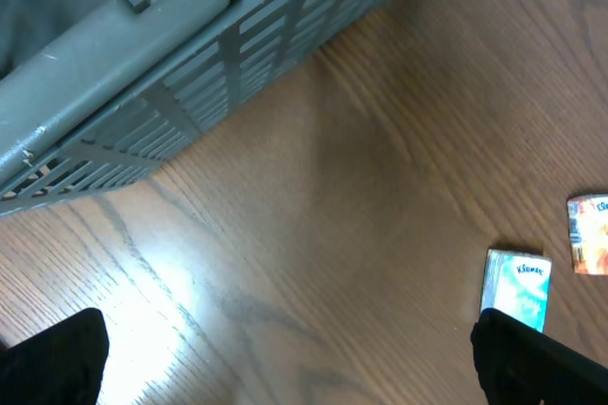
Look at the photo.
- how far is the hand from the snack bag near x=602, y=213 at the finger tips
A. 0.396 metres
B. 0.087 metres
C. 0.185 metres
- A
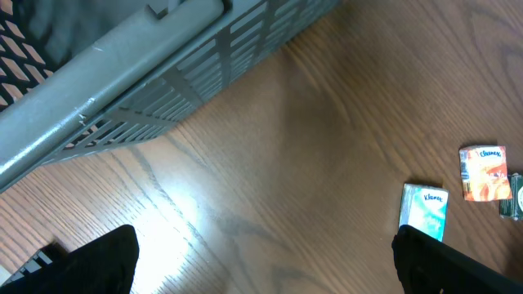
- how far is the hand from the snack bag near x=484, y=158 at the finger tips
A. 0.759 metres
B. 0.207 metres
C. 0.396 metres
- C
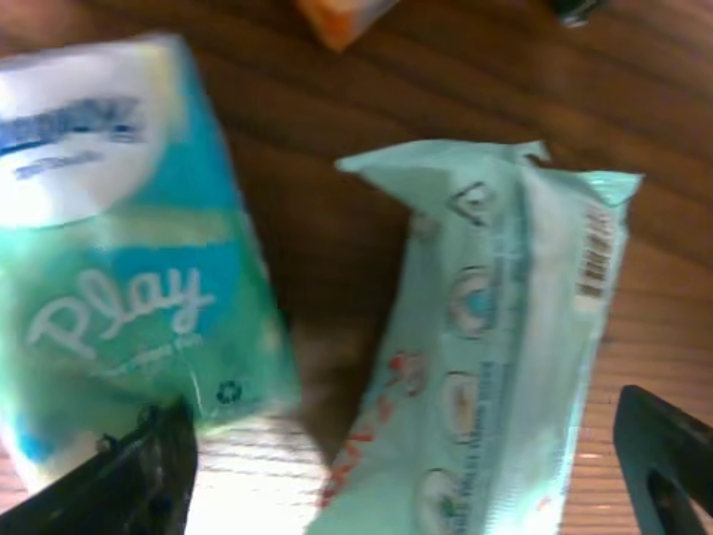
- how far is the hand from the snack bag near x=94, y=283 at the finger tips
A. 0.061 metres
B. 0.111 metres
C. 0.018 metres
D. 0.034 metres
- A
